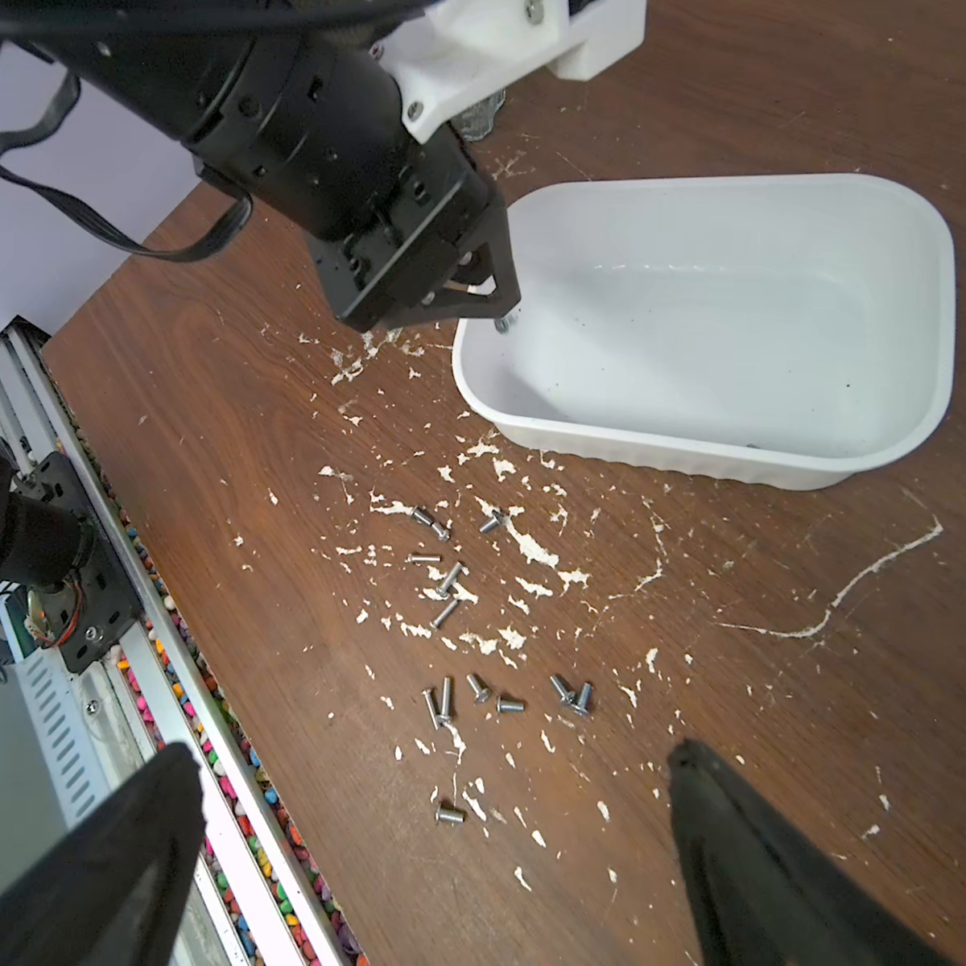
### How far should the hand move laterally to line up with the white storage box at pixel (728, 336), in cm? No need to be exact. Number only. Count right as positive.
19

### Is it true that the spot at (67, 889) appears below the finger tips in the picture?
yes

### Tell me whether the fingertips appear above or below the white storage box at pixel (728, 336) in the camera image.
below

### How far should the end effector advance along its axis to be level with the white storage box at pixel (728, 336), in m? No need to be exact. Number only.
0.29

